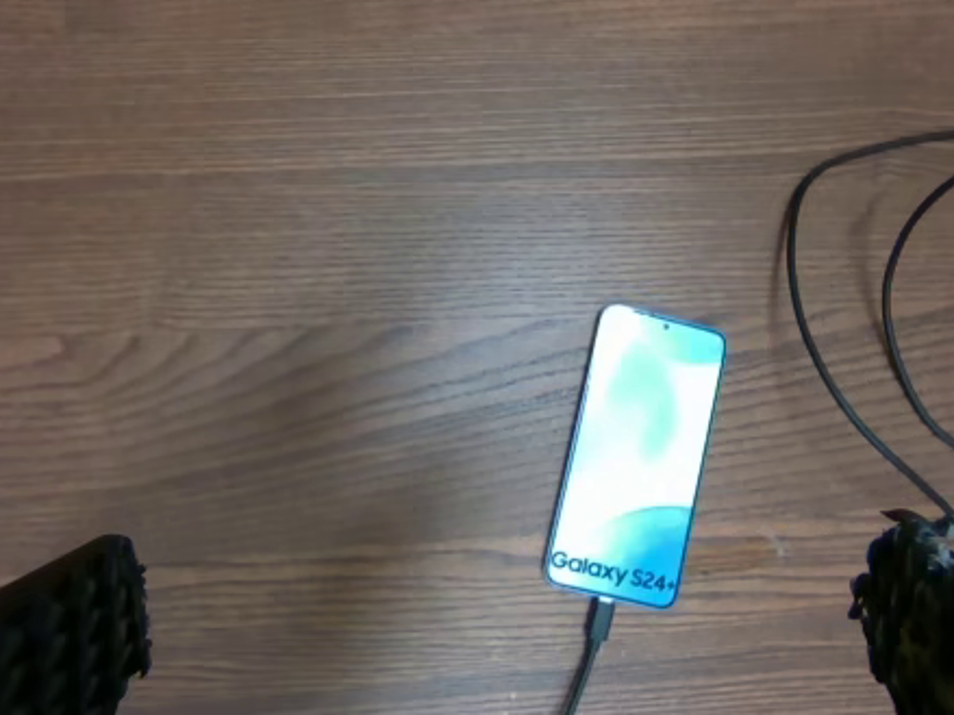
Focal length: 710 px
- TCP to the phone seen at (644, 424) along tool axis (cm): 26.0
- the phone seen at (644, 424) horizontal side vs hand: right
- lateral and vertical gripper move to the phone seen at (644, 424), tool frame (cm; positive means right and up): 8.9, -15.1
